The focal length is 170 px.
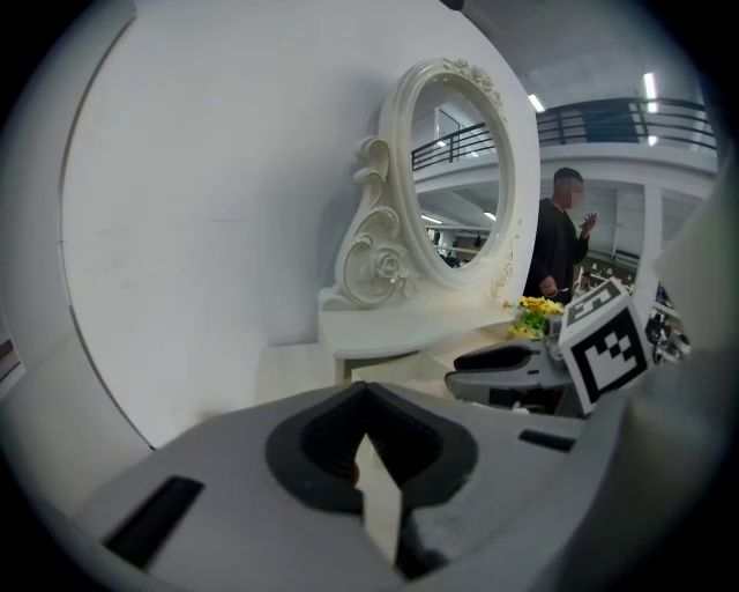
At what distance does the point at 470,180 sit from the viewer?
2.734m

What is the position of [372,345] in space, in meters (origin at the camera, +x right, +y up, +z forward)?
(0.006, -0.067, 0.236)

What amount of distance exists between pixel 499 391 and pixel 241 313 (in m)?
0.450

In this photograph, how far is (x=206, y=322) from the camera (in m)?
0.306

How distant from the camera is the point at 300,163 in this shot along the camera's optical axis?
11.17 inches

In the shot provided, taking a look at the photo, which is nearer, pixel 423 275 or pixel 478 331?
pixel 423 275

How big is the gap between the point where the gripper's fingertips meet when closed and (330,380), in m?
0.196

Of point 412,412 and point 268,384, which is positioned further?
point 268,384

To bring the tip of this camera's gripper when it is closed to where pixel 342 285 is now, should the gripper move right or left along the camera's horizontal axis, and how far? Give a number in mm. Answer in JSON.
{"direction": "left", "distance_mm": 54}

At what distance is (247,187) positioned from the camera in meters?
0.265

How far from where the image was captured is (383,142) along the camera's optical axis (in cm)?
24.0

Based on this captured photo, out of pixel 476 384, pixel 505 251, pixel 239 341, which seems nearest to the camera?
pixel 476 384

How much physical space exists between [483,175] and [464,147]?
1.139 metres

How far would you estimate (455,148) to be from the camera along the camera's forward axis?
3.027 meters

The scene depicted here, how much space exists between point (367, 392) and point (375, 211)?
11.14 inches

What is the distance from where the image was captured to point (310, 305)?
1.244 feet

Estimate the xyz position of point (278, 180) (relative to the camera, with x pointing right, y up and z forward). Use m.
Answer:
(-0.173, 0.226, 0.282)

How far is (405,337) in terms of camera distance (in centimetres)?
26.5

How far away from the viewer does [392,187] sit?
28.3 cm

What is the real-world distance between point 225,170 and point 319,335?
38.5 centimetres

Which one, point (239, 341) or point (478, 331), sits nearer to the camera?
point (239, 341)

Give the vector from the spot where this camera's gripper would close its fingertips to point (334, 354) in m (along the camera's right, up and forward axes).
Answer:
(-0.051, -0.021, 0.105)

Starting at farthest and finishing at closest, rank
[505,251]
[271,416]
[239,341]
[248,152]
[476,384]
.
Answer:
[505,251] > [239,341] > [248,152] > [476,384] > [271,416]

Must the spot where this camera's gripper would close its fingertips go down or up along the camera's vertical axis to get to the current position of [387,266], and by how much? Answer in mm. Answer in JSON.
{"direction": "up", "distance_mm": 110}

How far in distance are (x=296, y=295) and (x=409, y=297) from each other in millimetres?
252

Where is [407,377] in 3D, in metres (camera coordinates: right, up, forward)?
(0.065, -0.134, 0.270)

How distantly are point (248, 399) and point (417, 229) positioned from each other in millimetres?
619
